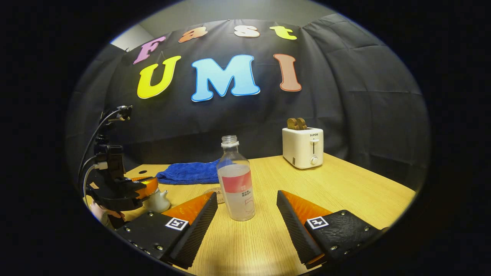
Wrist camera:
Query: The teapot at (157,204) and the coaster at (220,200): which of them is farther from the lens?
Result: the coaster
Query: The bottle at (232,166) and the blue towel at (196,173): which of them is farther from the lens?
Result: the blue towel
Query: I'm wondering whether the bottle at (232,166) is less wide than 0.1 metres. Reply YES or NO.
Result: YES
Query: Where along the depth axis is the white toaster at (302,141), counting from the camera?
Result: I'd estimate 38.0 centimetres.
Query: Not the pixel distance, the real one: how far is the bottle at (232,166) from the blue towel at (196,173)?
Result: About 29.5 centimetres.
